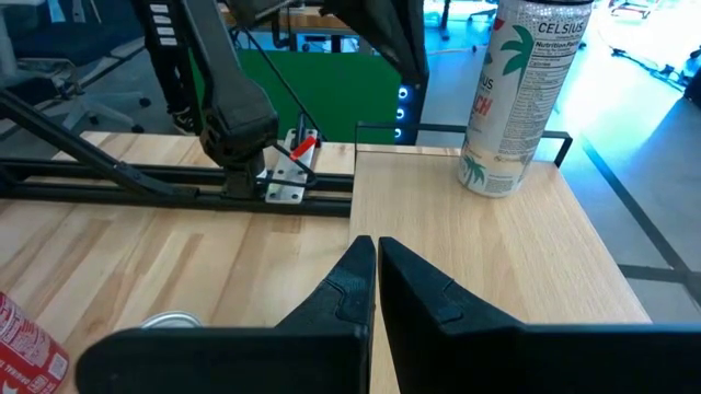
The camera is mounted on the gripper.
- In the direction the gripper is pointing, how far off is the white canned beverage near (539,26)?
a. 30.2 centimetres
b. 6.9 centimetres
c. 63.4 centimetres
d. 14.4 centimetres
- d.
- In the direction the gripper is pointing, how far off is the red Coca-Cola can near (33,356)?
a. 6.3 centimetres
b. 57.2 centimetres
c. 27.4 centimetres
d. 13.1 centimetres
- d.
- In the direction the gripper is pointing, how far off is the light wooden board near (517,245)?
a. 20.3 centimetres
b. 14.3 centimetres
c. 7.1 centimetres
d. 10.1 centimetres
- b.
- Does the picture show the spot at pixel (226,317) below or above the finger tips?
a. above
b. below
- b.
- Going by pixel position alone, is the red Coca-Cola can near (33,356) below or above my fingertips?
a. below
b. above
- a.
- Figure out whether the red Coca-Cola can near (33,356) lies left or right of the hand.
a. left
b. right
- a.
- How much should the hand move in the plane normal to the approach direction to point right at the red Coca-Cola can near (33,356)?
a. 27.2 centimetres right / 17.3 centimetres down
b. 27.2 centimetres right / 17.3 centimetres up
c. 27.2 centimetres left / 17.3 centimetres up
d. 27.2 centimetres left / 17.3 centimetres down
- d.
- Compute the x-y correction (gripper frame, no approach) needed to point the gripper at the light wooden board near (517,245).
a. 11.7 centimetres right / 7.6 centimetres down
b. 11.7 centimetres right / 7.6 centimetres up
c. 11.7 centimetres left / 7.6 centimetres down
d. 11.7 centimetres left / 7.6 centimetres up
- a.
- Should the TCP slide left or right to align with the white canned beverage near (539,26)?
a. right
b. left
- a.
